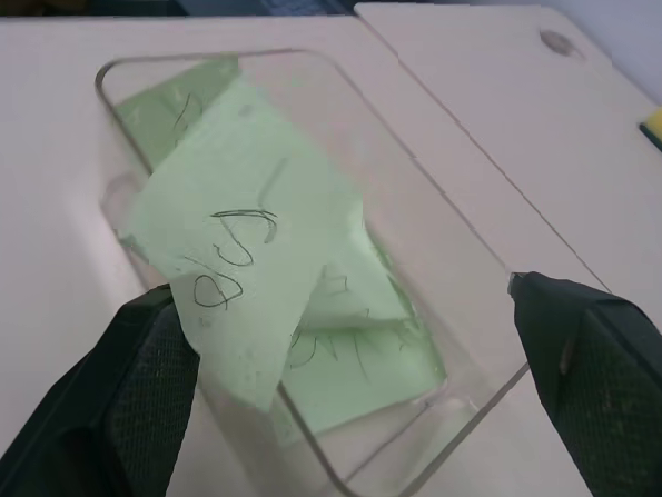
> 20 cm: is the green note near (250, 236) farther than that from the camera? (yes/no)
No
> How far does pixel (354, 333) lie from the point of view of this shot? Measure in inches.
7
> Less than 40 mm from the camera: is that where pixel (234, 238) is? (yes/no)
No
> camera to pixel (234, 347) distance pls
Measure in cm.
8
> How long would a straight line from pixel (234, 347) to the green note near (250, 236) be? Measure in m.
0.03
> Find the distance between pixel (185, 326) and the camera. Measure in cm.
8
